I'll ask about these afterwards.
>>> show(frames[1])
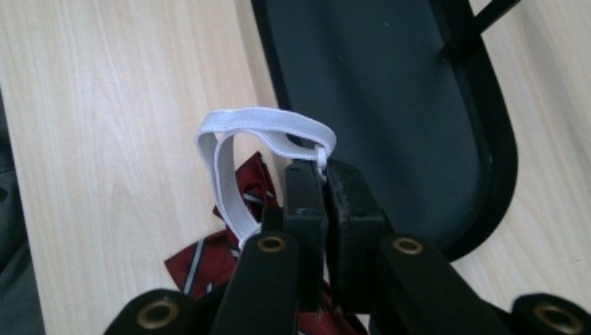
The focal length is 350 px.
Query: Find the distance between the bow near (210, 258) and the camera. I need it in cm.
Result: 25cm
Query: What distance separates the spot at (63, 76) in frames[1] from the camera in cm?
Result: 26cm
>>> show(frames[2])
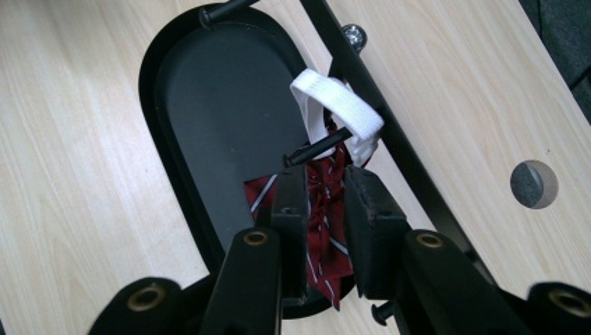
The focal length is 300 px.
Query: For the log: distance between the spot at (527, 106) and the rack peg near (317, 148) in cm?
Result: 32cm
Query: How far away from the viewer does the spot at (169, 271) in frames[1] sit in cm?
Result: 25cm
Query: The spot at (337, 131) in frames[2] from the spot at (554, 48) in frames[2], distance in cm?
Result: 136cm
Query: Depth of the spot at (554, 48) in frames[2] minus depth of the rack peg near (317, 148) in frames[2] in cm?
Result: 96cm
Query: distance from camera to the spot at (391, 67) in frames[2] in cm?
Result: 31cm
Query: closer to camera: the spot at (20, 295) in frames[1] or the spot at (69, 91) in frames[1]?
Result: The spot at (69, 91) in frames[1]
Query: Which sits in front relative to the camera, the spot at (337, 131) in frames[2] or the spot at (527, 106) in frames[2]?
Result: The spot at (337, 131) in frames[2]
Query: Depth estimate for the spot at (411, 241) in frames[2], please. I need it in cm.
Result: 7cm
